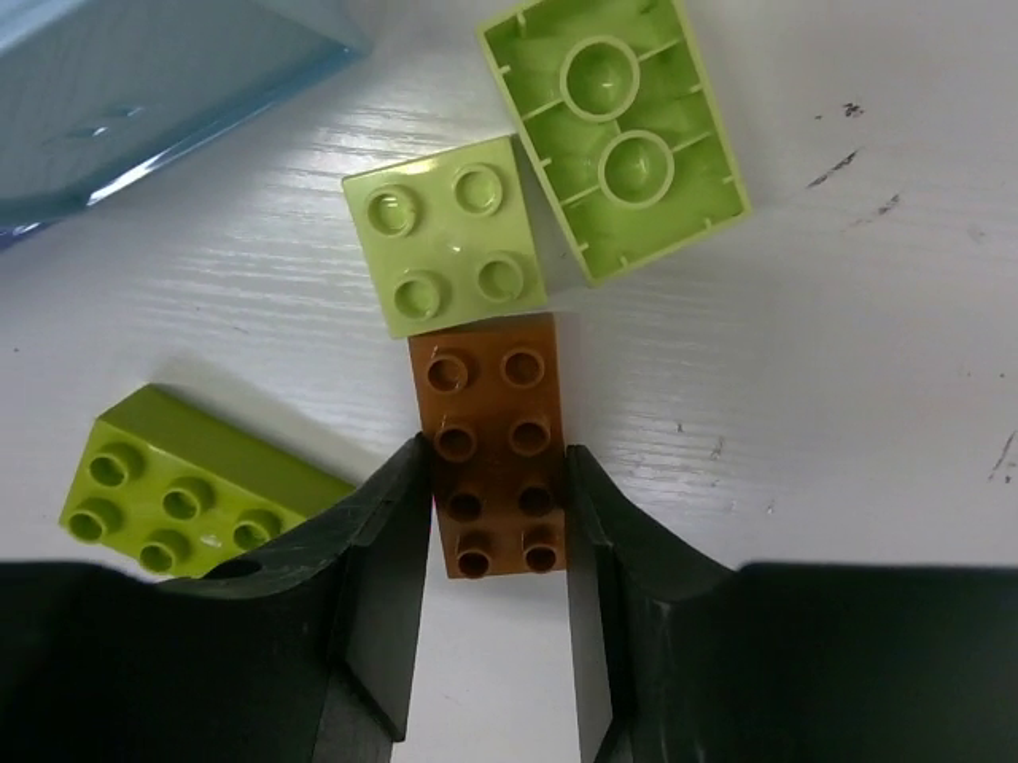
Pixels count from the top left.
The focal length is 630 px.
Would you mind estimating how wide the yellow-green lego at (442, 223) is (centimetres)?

3.1 centimetres.

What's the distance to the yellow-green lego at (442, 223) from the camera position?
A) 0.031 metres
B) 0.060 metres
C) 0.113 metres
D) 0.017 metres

C)

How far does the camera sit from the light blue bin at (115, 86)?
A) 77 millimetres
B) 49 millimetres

A)

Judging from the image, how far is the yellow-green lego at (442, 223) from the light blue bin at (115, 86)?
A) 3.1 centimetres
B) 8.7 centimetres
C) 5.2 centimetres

C)

